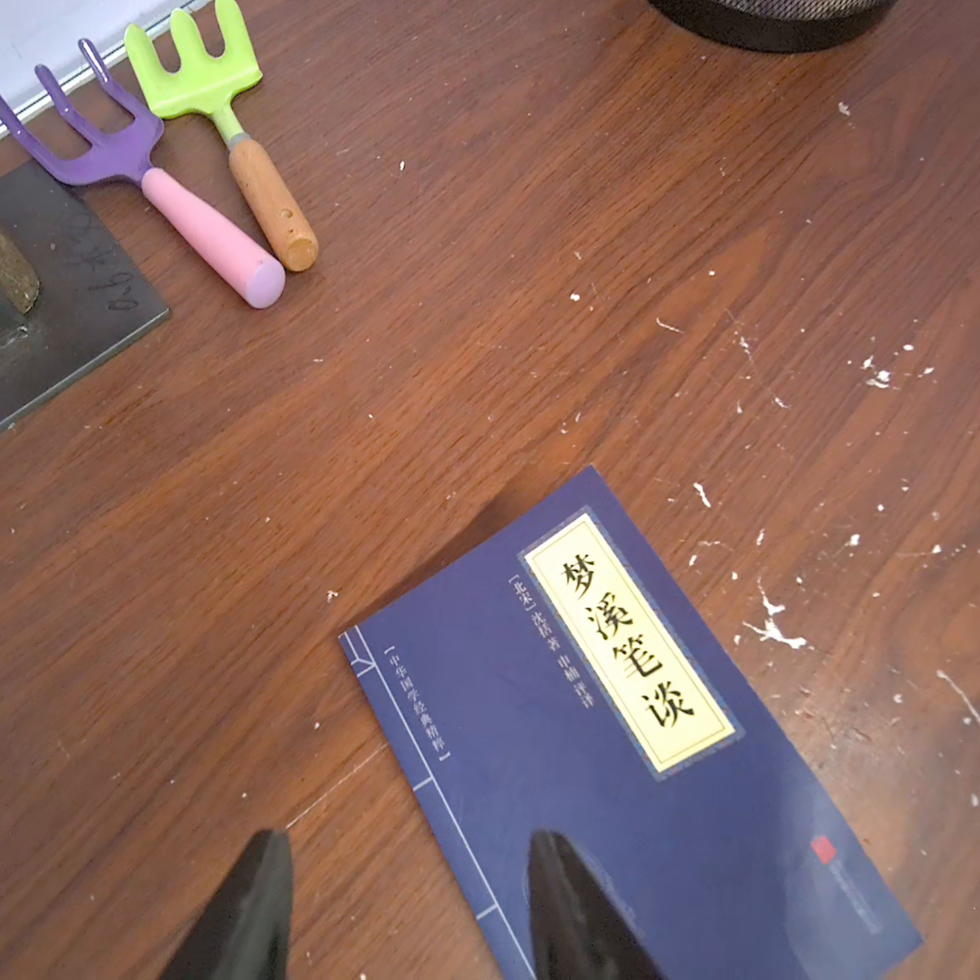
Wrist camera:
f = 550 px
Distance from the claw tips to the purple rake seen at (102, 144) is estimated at 40.3 centimetres.
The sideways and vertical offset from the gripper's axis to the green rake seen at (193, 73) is 13.7 centimetres to the left and 16.4 centimetres up.
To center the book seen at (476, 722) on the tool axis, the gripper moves 2.7 centimetres to the right and 8.9 centimetres down.
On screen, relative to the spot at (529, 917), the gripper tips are higher.
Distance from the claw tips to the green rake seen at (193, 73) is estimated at 42.2 centimetres.
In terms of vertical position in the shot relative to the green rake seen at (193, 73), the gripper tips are further down.
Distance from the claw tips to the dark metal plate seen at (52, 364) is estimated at 30.2 centimetres.
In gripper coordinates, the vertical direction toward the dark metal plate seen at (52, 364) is up.
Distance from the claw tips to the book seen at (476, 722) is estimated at 14.2 centimetres.
